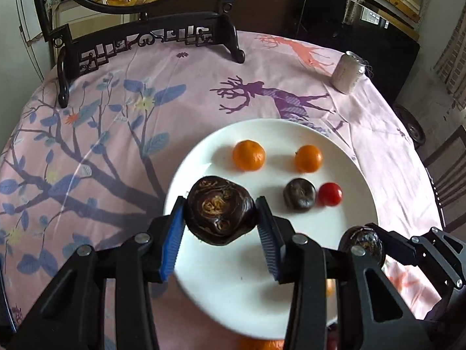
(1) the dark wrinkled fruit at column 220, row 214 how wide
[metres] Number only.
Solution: 0.041
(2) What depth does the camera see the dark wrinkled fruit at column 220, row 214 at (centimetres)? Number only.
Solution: 10.3
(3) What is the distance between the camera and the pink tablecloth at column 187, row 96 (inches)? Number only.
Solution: 12.2
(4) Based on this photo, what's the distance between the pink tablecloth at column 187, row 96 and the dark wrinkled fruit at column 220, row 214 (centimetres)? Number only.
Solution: 24.6
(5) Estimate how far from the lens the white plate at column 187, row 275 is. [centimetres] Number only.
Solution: 14.5
